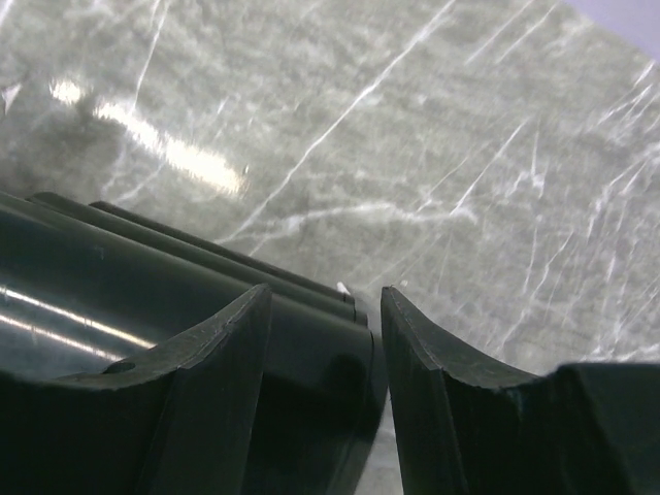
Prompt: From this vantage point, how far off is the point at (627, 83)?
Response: Approximately 34.1 centimeters.

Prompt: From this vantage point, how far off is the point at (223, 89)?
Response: Approximately 31.5 centimeters.

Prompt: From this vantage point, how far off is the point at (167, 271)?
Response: Approximately 16.1 centimeters.

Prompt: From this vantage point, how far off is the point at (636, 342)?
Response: Approximately 35.0 centimeters.

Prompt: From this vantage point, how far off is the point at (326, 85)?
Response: Approximately 32.1 centimeters.

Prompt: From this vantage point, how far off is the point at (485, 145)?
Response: Approximately 33.3 centimeters.

